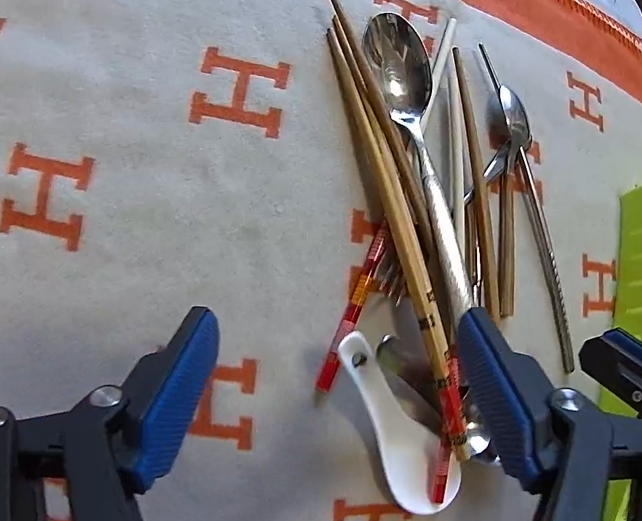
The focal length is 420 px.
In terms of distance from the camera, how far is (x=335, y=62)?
0.21 metres

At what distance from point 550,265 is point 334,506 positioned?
0.615 feet

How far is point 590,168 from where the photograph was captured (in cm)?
26.2

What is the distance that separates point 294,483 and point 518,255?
0.18 m

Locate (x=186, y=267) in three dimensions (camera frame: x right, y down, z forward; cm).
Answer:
(-5.9, 0.4, 17.9)

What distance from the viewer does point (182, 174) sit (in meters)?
0.18

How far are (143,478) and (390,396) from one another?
5.19 inches

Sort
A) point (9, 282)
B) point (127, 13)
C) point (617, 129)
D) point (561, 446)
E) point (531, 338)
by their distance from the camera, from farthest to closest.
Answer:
1. point (617, 129)
2. point (531, 338)
3. point (127, 13)
4. point (9, 282)
5. point (561, 446)

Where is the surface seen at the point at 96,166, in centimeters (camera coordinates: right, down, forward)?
(-10.4, -4.0, 17.0)

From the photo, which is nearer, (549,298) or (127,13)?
(127,13)

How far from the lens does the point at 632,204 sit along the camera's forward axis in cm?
25.7

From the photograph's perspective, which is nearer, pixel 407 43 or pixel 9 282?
pixel 9 282

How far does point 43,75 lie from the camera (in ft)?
0.53

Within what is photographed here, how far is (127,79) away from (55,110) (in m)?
0.04

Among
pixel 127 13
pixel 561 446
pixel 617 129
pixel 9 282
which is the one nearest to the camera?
pixel 561 446

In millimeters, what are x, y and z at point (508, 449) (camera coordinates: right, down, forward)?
(40, 42, 78)

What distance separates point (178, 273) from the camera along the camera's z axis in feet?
0.58

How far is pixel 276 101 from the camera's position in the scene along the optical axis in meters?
0.20

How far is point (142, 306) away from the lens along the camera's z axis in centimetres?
17.2

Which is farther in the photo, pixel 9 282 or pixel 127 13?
pixel 127 13

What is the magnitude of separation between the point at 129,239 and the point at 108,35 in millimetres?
109

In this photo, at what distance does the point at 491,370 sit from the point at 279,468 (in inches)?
5.13

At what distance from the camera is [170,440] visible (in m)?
0.08
